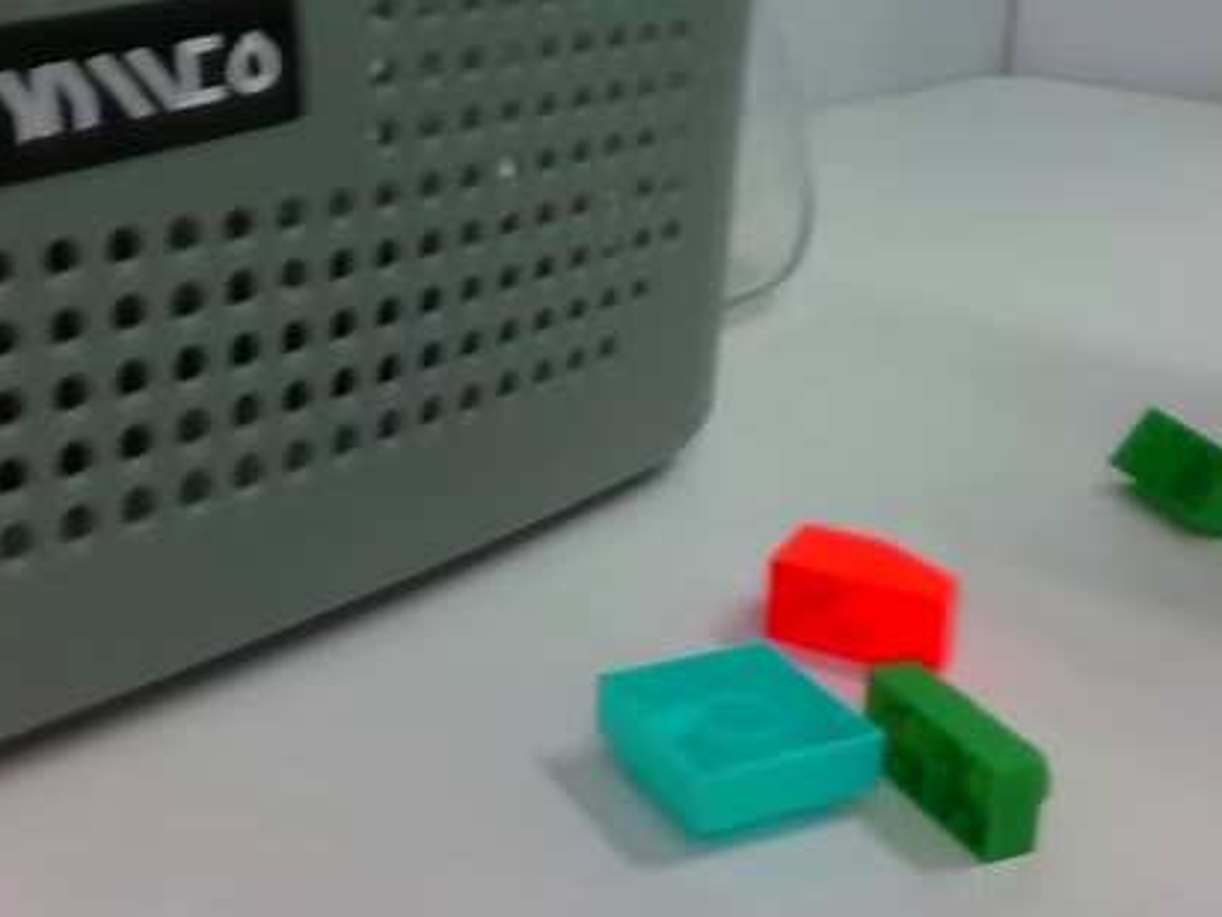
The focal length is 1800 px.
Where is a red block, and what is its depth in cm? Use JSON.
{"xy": [849, 597], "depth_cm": 31.7}
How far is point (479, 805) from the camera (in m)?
0.273
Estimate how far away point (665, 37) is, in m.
0.350
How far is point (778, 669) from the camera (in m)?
0.289
